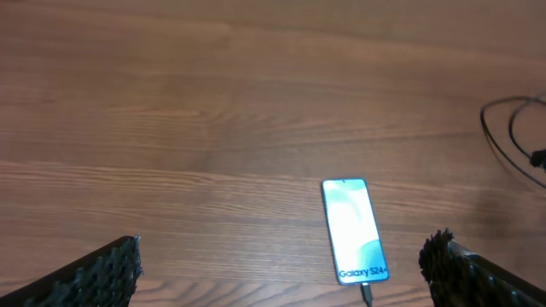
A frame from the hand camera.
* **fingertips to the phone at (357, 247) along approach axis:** 23.7cm
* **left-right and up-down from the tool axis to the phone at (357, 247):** right 12.4cm, down 23.3cm
